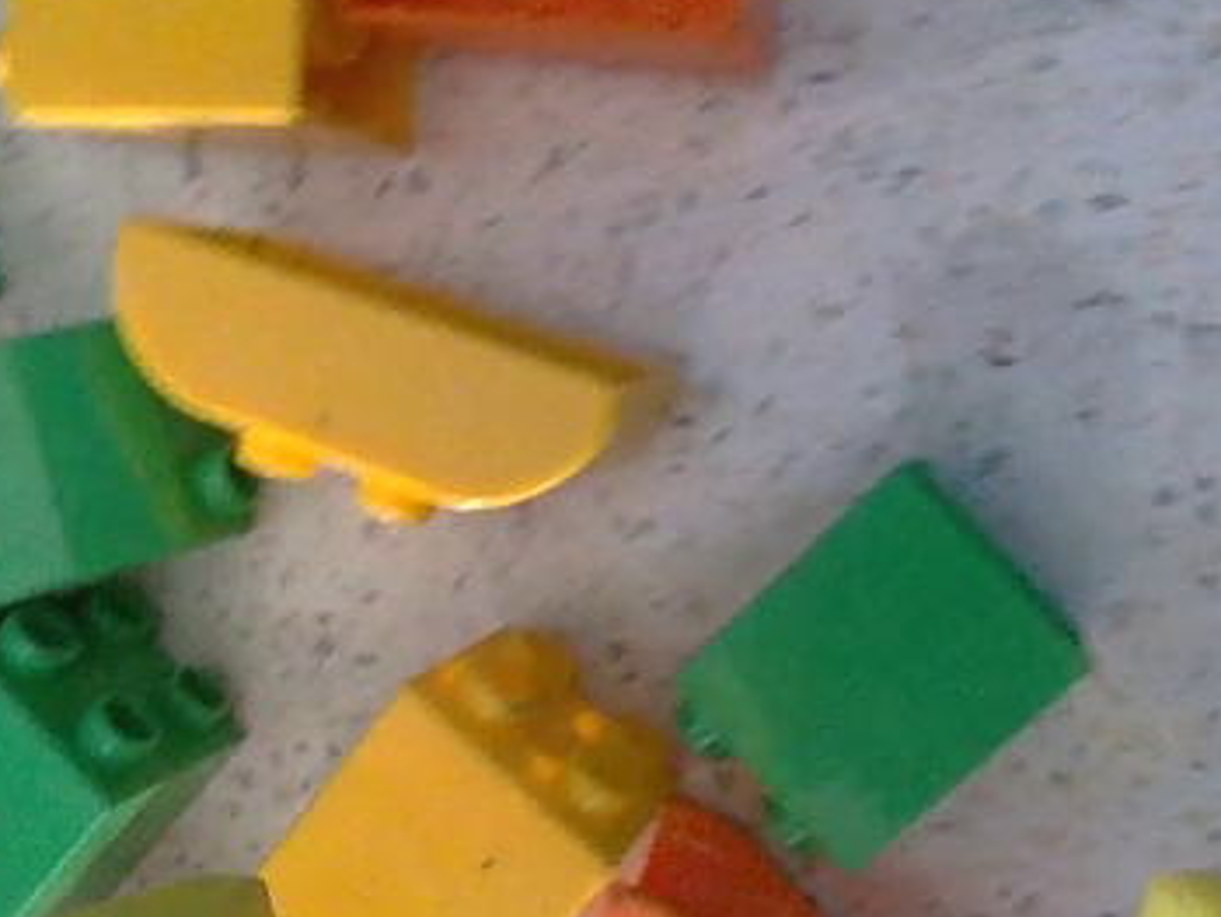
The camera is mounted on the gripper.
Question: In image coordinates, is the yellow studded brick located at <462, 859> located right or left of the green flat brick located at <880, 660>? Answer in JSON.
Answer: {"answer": "left"}

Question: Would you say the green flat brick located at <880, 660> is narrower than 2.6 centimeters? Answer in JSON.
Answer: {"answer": false}

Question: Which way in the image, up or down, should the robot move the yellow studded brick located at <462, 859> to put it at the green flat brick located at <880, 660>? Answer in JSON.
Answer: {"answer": "up"}

